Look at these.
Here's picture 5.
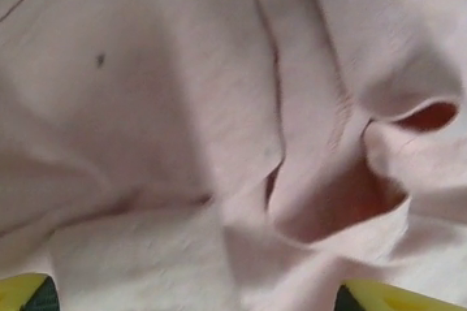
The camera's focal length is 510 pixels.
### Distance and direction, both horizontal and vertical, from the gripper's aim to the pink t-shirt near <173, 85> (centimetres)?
0.6 centimeters to the left / 2.4 centimeters up

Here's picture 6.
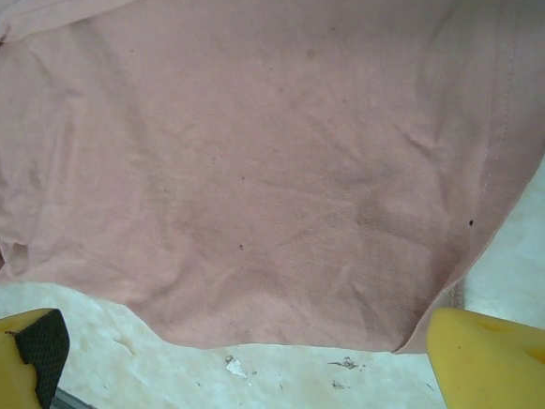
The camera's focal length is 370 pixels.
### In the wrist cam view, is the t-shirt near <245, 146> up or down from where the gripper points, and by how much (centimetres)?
0.3 centimeters up

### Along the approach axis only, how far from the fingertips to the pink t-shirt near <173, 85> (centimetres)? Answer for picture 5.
Around 4.6 centimeters

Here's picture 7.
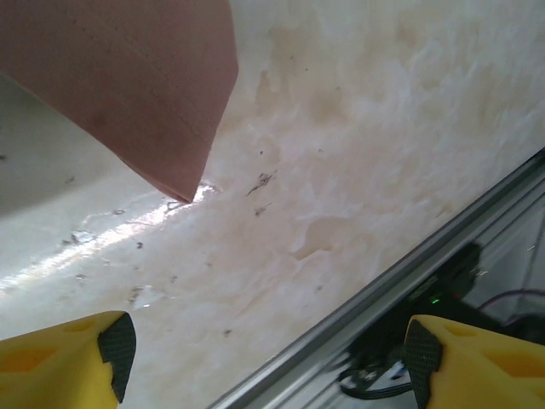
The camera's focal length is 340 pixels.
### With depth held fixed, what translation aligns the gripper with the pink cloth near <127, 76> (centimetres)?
3.9 centimeters to the left / 6.4 centimeters up

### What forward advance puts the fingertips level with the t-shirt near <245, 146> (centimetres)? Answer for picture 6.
Around 12.7 centimeters

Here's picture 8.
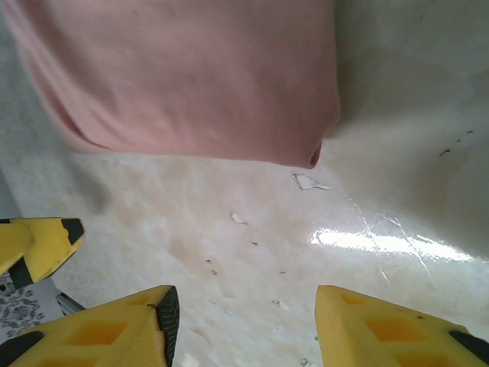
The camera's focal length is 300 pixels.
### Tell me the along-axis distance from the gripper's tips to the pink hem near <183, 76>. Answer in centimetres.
Around 5.9 centimeters

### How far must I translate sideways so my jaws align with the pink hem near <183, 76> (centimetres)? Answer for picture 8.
2.5 centimeters to the left

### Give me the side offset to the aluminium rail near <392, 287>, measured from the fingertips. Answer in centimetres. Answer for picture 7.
11.0 centimeters to the right

